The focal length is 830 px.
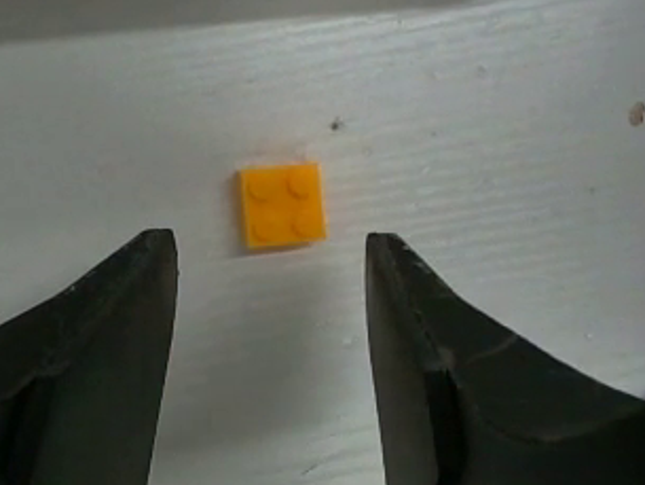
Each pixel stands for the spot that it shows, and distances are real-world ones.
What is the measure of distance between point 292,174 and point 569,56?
6.9 cm

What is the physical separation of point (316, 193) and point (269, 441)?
0.053 meters

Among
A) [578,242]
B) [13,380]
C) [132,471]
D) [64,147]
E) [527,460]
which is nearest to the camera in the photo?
[527,460]

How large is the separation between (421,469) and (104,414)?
1.53 inches

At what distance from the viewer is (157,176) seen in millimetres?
170

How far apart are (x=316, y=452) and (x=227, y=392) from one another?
0.023 m

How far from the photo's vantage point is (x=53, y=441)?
8.2cm

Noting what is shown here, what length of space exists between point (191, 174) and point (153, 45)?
2.8 cm

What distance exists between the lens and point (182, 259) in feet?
0.566

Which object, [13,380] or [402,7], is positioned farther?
[402,7]

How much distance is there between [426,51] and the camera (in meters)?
0.178

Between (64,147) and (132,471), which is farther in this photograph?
(64,147)

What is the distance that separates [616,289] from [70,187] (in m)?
0.122

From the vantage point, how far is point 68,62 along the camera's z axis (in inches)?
6.52

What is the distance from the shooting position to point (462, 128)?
181 millimetres

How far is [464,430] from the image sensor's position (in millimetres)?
69

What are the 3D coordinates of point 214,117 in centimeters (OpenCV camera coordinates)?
(-2.3, -2.6, 17.2)

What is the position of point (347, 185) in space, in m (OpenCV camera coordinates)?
(0.005, -0.012, 0.178)

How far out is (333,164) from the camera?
17.7 cm

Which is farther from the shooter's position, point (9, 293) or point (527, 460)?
point (9, 293)

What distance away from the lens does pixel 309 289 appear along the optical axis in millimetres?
178

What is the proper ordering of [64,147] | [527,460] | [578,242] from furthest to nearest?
1. [578,242]
2. [64,147]
3. [527,460]

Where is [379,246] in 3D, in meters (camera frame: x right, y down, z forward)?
(0.009, 0.000, 0.137)
